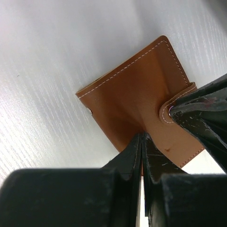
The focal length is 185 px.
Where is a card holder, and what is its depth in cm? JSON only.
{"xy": [129, 90], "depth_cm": 14.5}
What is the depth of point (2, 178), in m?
0.14
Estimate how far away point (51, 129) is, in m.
0.14
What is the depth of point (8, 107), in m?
0.12
